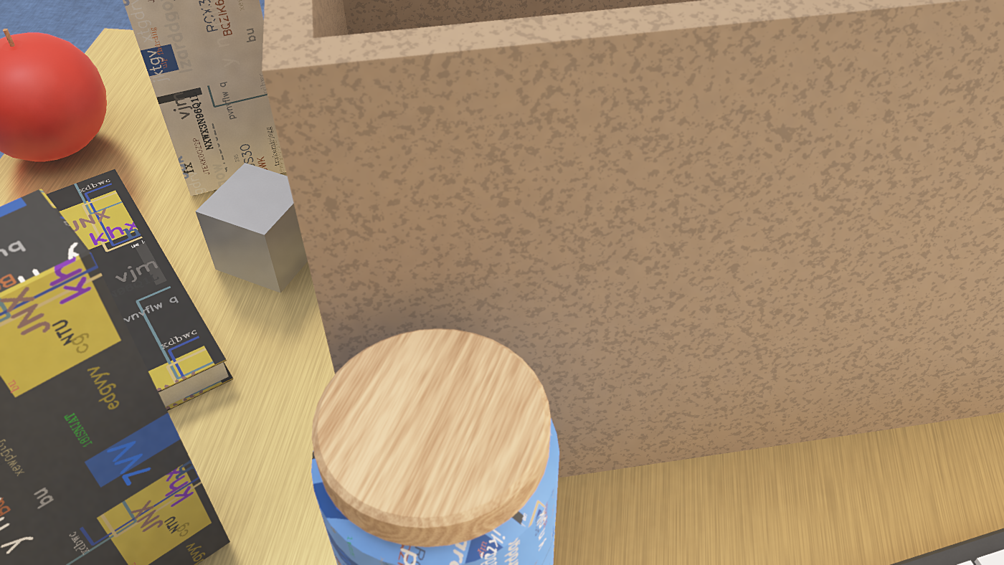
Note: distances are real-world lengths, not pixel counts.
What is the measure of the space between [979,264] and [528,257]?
0.17 m

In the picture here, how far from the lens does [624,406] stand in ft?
1.22

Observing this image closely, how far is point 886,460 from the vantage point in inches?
16.01

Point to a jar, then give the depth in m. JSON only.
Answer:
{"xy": [436, 454], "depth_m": 0.263}

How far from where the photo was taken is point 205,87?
492 millimetres

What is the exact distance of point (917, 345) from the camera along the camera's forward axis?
14.68 inches

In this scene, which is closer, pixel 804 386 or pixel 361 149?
pixel 361 149

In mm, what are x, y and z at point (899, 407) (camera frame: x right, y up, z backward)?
(176, -56, -406)

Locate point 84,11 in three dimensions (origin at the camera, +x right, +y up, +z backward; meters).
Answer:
(-0.863, 0.560, -1.893)

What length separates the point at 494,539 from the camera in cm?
26.3

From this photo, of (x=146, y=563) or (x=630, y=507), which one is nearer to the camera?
(x=146, y=563)

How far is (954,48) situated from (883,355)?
0.15 metres

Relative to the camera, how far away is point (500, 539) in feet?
0.87

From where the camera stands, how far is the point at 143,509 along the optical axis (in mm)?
336

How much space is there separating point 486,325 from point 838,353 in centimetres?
14.9

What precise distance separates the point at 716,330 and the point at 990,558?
142mm

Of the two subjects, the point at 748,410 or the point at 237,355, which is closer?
the point at 748,410

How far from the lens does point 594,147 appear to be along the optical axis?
0.27 m
